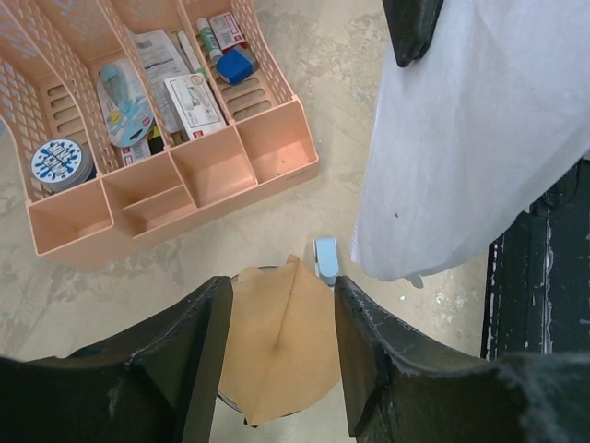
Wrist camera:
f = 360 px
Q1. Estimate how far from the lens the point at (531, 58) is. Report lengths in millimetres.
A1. 75 millimetres.

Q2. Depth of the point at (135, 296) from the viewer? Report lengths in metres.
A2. 0.440 metres.

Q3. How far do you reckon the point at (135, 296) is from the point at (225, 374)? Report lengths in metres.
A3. 0.246 metres.

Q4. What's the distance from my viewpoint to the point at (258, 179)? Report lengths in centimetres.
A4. 48.6 centimetres.

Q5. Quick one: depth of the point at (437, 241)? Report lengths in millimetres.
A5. 104 millimetres.

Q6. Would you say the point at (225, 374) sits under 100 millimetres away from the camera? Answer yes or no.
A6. No.

